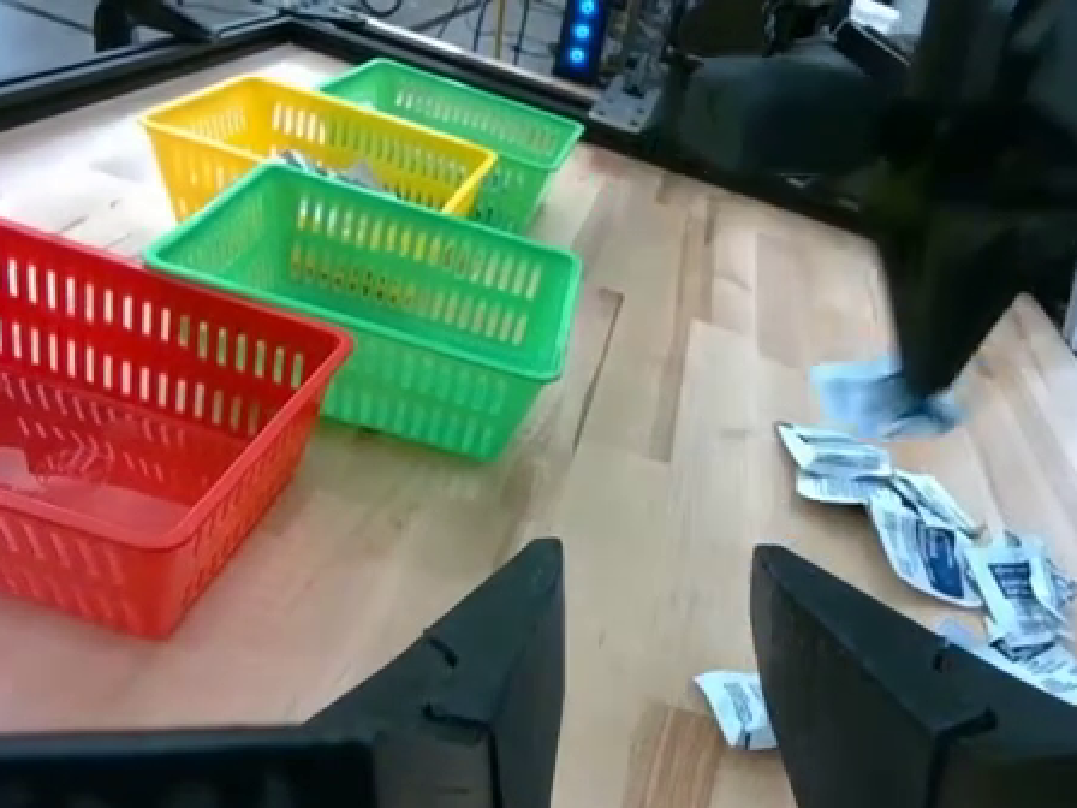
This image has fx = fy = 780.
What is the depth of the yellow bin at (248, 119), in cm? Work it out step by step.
Real span ≈ 17.0 cm
Edge pixels: (155, 148), (470, 143)
Span in pixels = √((470 − 155)² + (148 − 143)²) = 315 px
Depth = focal length × real span ÷ span in pixels = 780 × 17.0 ÷ 315 = 42.1 cm
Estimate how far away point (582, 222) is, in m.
0.579
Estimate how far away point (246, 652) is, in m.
0.241
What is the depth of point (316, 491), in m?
0.298
